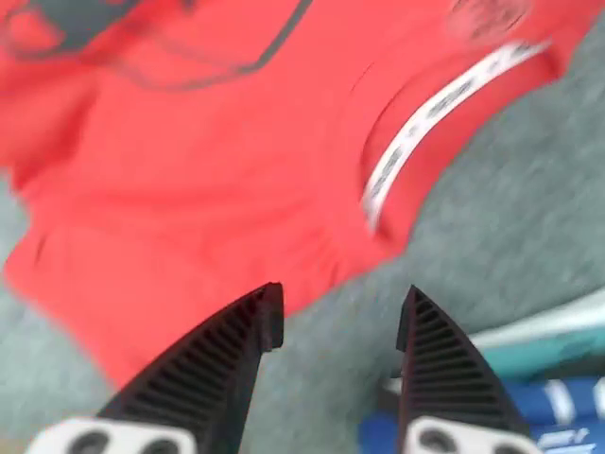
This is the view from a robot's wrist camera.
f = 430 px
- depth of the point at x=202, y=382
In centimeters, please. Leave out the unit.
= 9.1
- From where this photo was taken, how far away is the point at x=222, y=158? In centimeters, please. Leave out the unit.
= 19.5
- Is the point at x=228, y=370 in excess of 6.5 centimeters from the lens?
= yes
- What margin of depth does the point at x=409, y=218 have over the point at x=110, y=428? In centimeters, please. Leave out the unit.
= 13.6
